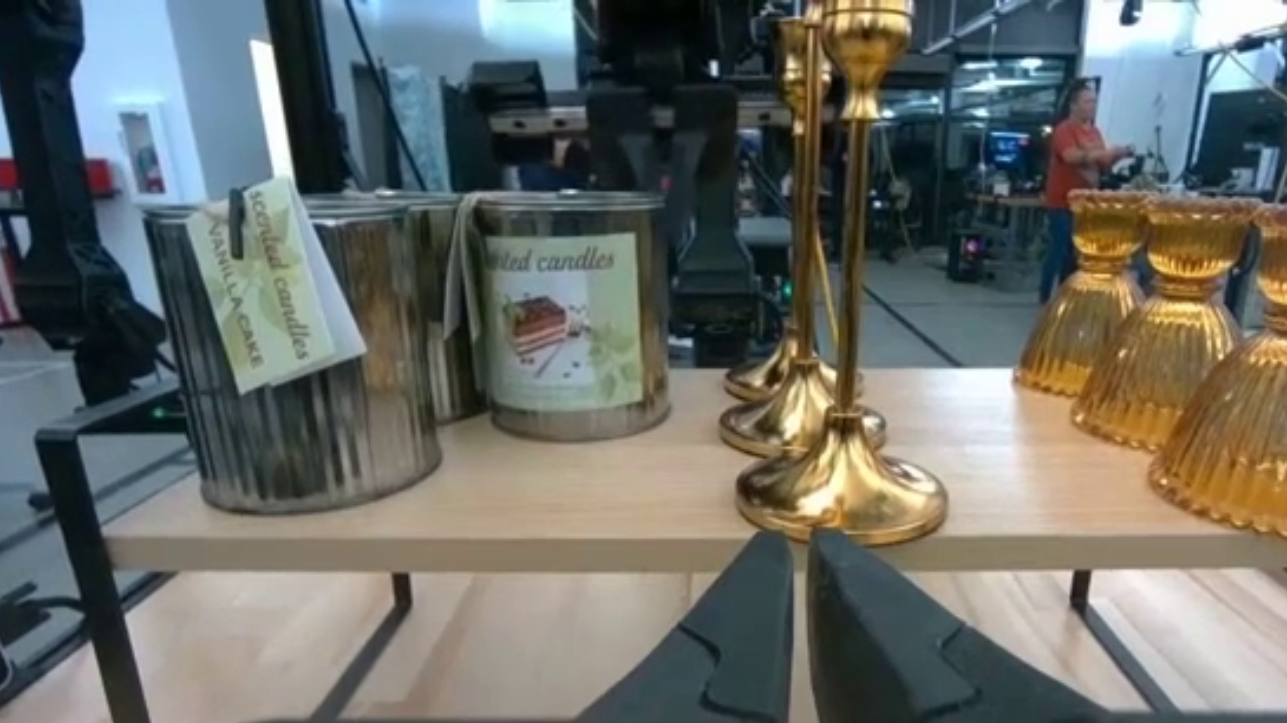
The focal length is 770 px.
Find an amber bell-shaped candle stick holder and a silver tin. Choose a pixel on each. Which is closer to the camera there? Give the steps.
Amber bell-shaped candle stick holder: pixel (1278, 461), depth ≈ 23.4 cm
Silver tin: pixel (575, 388), depth ≈ 29.1 cm
Depths: 23.4 < 29.1
Closer: amber bell-shaped candle stick holder
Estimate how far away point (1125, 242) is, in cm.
33.2
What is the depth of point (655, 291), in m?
0.310
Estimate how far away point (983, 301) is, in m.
5.515
